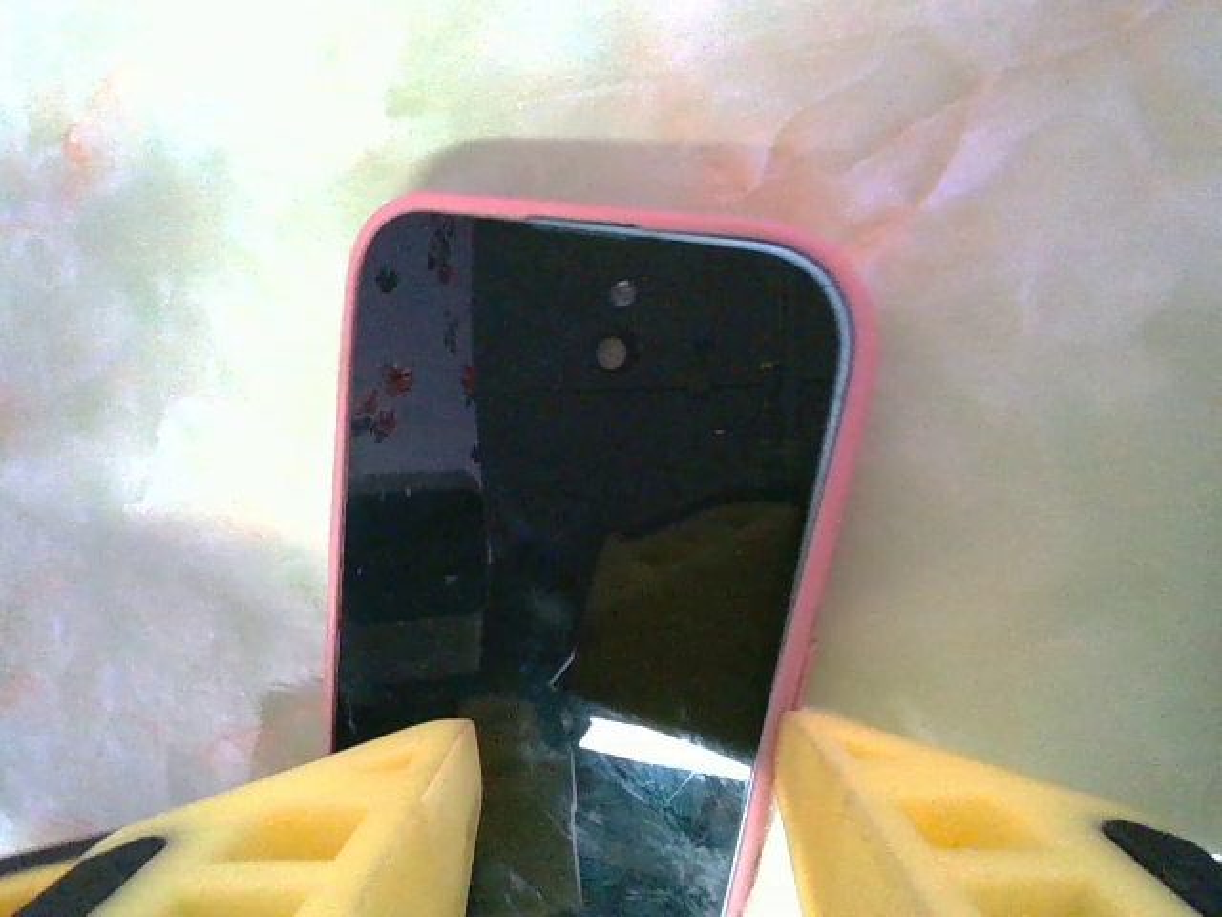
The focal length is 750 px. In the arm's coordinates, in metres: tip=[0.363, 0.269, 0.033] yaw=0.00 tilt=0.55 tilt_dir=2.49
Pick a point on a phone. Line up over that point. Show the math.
Phone: at (573, 516)
Going straight down, the gripper lands at: (647, 732)
Offset right in the picture: about -0.009 m
Offset up in the picture: about 0.028 m
Picture right, in the arm's axes = (cos(yaw), sin(yaw)) = (cos(0.00), sin(0.00)) = (1.000, 0.000)
Picture up, in the arm's axes = (-sin(yaw), cos(yaw)) = (0.000, 1.000)
Move = offset right * picture right + offset up * picture up = -0.009 * (1.000, 0.000) + 0.028 * (0.000, 1.000) = (-0.009, 0.028) m
Target = tip + move = (0.363, 0.269) + (-0.009, 0.028) = (0.354, 0.297) m
Length of the move = sqrt((-0.009)^2 + 0.028^2) = 0.029 m
Lined up before the move (within 0.02 m)? 0.029 >= 0.02, so no
